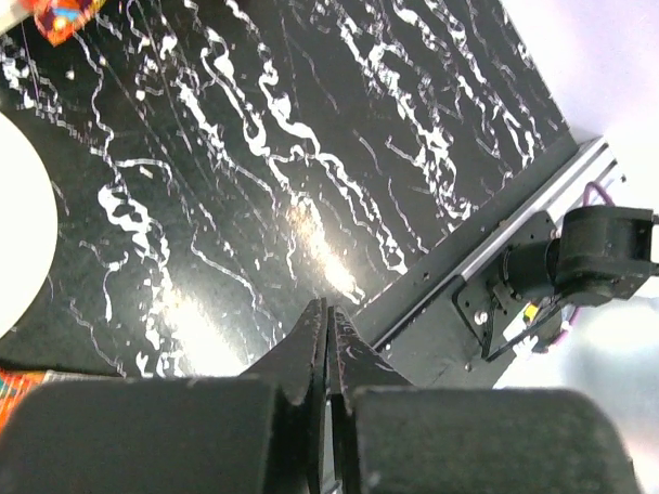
**Question:** Where along the depth axis is pixel (88,125), counting from the camera, in meters? Round it.
**Answer:** 0.32 m

**Question:** Give me the depth of pixel (137,273). [meters] Round it.
**Answer:** 0.32 m

**Question:** does pixel (5,81) sit further than 0.2 m away from the lens
Reply YES or NO.
**Answer:** YES

**Question:** Estimate the camera's range to pixel (119,38). [meters] Round it.
**Answer:** 0.34 m

**Question:** 0.8 m — is pixel (300,18) closer than that to the camera? Reply YES or NO.
**Answer:** YES

**Question:** What's the z-distance of pixel (203,244) from the camera, in meters? Round it.
**Answer:** 0.34 m

